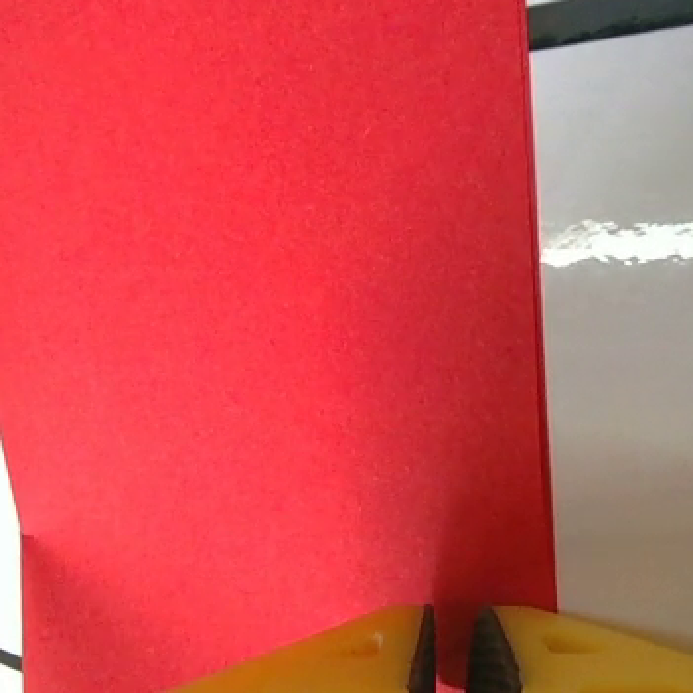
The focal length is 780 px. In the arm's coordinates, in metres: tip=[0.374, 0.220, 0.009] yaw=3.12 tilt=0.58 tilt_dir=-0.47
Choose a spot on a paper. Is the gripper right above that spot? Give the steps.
Paper: pixel (235, 267)
Where the gripper would land: (466, 641)
Gap right in the picture ≈ -0.031 m
Gap up in the picture ≈ 0.044 m
Picture right, in the arm's axes = (cos(yaw), sin(yaw)) = (cos(3.12), sin(3.12)) = (-1.000, 0.022)
Picture up, in the arm's axes = (-sin(yaw), cos(yaw)) = (-0.022, -1.000)
Move = gap right * picture right + gap up * picture up = -0.031 * (-1.000, 0.022) + 0.044 * (-0.022, -1.000) = (0.030, -0.045) m
New position = tip + move = (0.374, 0.220) + (0.030, -0.045) = (0.404, 0.175) m
Distance to move = sqrt(0.030^2 + (-0.045)^2) = 0.054 m
Lined up (within 0.02 m)? 0.054 >= 0.02, so no
